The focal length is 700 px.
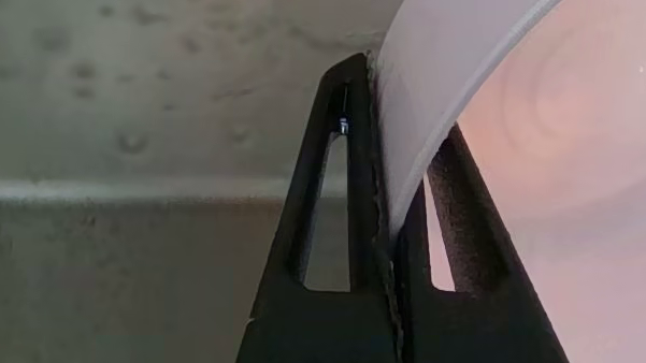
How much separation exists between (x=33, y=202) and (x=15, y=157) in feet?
0.086

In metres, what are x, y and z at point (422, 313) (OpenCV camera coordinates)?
(0.012, 0.015, 0.085)

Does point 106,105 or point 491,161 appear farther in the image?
point 106,105

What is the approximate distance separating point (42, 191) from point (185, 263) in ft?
0.304

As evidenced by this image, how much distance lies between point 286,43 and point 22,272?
0.572 ft

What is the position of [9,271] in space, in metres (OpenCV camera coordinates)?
(-0.146, 0.041, 0.325)

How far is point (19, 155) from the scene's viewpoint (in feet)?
1.170

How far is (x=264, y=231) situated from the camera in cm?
37.4

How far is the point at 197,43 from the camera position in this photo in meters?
0.359

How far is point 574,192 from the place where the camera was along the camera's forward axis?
173mm

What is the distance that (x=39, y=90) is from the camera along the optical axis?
34.5 centimetres

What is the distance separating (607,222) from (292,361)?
0.392ft

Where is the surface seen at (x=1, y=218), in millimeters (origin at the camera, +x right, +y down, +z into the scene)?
(-164, 19, 354)

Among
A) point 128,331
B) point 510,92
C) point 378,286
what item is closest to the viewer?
point 378,286

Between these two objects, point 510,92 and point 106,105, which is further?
point 106,105

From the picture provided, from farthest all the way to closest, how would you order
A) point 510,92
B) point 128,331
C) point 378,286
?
point 128,331 → point 510,92 → point 378,286

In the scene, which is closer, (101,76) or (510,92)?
(510,92)

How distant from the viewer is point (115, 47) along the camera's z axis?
0.347 m

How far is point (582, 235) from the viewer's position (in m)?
0.173

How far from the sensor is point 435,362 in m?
0.080

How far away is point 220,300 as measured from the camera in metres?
0.323

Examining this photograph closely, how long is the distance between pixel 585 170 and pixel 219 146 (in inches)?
9.65

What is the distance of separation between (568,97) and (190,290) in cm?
21.5
